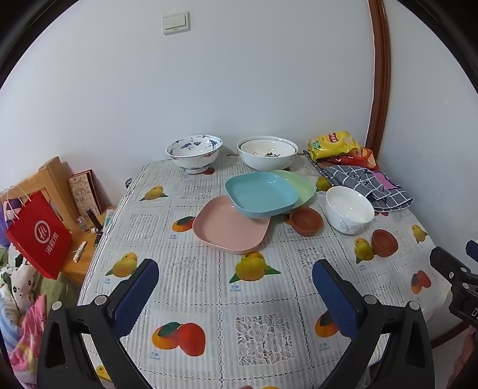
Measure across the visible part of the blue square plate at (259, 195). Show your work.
Real size ≈ 13.7 cm
Edges: (232, 201), (294, 188)
Apparent size = √((294 - 232)² + (201 - 188)²) = 63 px
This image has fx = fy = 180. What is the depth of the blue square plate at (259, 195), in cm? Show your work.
Depth = focal length × real size / apparent size = 180 × 13.7 / 63 = 39.1 cm
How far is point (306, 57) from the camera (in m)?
0.451
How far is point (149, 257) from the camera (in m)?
0.322
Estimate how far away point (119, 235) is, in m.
0.363
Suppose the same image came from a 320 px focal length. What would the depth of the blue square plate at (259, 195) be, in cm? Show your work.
Depth = focal length × real size / apparent size = 320 × 13.7 / 63 = 69.6 cm
